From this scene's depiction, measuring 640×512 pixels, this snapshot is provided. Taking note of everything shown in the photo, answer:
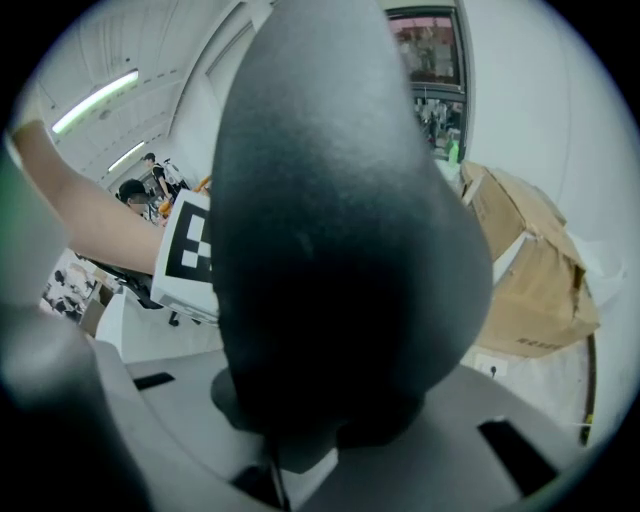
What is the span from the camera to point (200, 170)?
300.9cm

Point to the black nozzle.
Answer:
[329, 231]

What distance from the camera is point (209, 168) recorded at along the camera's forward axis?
2806 millimetres
